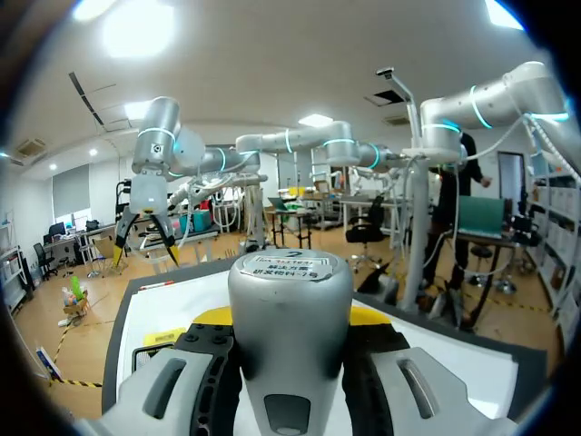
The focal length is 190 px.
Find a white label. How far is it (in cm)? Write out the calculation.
Pixel: (267, 267)
Endpoints: (244, 266), (331, 269)
Size in pixels = √((331 − 244)² + (269 − 266)²) = 87 px
Actual size ≈ 3.3 cm
Depth = focal length × actual size ÷ size in pixels = 190 × 3.3 ÷ 87 = 7.2 cm
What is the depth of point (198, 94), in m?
2.16
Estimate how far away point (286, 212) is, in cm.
249.8
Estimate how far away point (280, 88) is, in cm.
244.6
